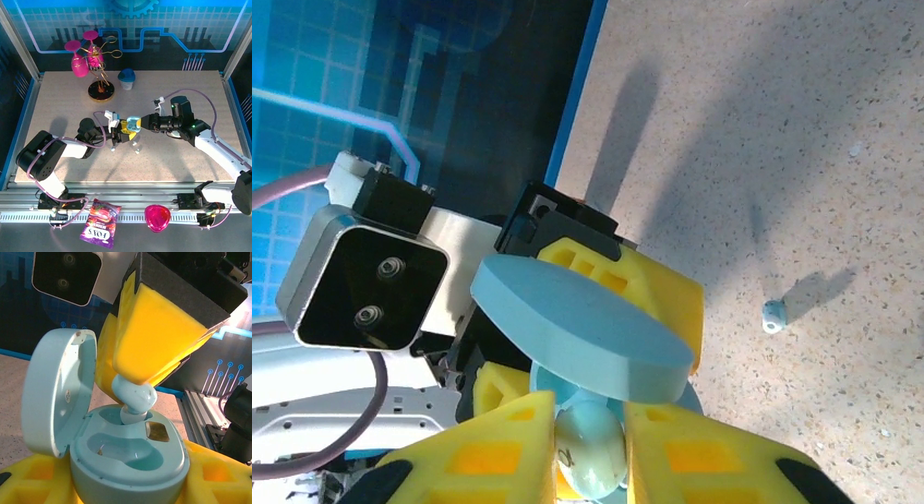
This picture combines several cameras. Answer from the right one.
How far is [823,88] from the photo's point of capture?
1.014ft

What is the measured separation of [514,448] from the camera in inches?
2.72

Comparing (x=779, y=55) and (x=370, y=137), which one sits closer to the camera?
(x=779, y=55)

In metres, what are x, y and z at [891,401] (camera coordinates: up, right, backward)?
(-0.084, 0.172, -0.239)

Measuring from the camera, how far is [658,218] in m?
0.449

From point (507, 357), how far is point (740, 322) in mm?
231

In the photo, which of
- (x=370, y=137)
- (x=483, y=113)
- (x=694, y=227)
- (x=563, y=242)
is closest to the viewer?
(x=563, y=242)

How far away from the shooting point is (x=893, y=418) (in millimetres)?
238

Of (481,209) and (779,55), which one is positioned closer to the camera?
(779,55)

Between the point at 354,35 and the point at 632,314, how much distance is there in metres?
0.661

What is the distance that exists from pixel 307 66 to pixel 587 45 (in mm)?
405

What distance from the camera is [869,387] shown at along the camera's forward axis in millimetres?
250

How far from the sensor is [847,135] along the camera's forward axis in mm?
288

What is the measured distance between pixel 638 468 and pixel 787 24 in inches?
15.21

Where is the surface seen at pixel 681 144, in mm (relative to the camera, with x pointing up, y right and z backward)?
(109, 95, -435)

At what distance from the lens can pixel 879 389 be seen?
246 millimetres

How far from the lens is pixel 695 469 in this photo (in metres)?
0.070

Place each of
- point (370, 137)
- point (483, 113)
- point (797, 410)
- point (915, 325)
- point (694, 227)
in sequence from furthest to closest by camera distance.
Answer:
point (483, 113), point (370, 137), point (694, 227), point (797, 410), point (915, 325)

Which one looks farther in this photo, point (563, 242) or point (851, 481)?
point (851, 481)

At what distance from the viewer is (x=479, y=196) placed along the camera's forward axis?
719mm

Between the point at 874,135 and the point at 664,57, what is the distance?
0.278 meters

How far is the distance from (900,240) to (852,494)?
0.152 m

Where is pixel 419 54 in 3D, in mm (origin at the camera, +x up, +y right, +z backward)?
(287, -245, -616)
